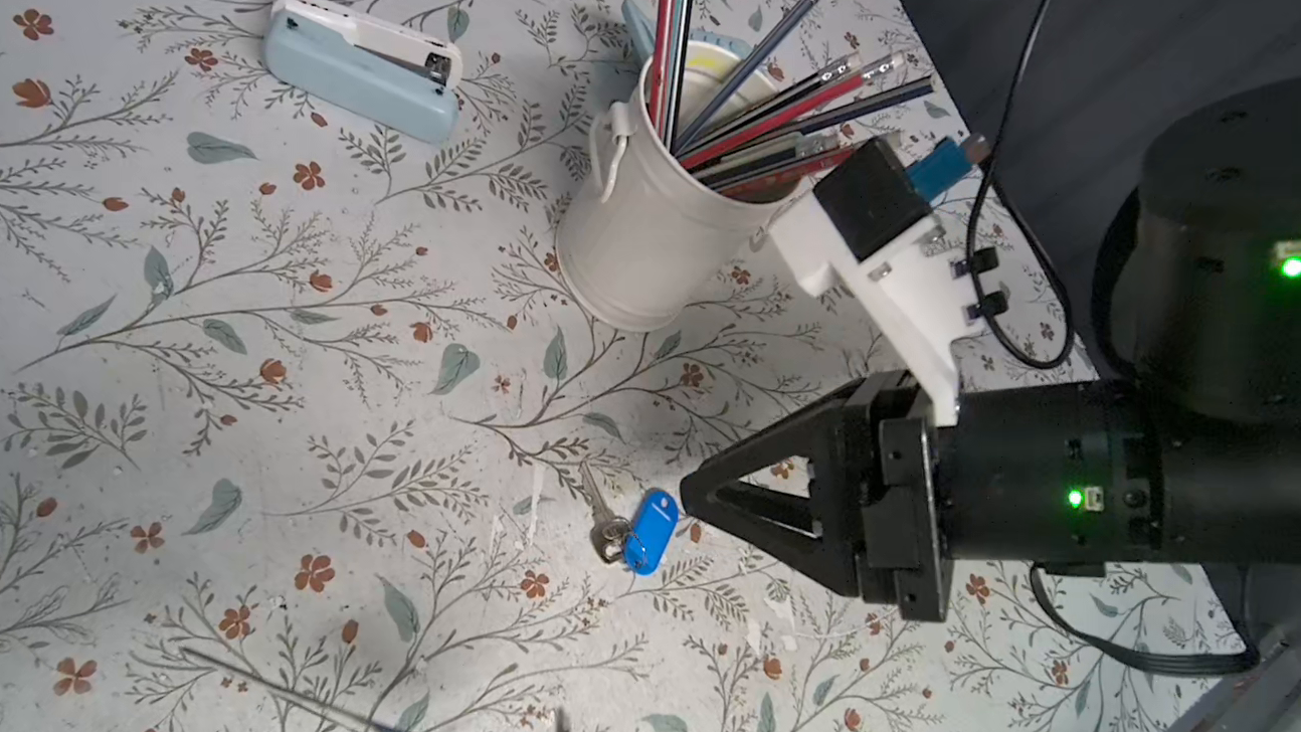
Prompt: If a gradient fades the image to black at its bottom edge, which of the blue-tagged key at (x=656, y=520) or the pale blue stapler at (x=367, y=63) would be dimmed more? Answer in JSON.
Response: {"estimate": "the blue-tagged key"}

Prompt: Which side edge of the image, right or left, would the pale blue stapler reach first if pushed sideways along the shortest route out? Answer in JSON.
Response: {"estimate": "left"}

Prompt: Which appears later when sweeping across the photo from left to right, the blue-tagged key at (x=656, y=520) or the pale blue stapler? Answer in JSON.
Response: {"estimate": "the blue-tagged key"}

